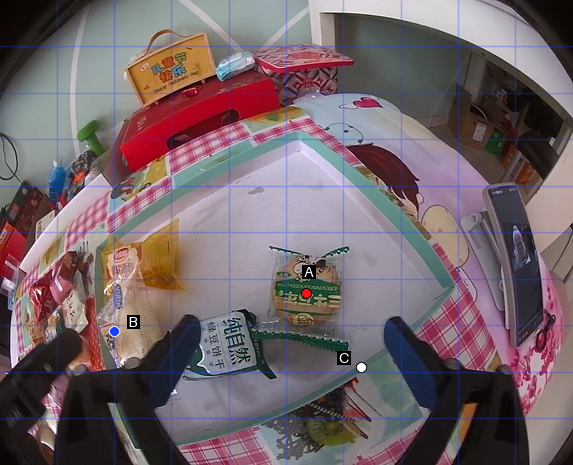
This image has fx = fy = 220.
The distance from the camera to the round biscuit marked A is one hundred fifty millimetres.
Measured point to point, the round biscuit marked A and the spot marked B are one hundred fifty-four millimetres apart.
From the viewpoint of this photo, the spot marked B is one hundred twenty-three millimetres away.
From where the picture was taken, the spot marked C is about one hundred twenty-five millimetres away.
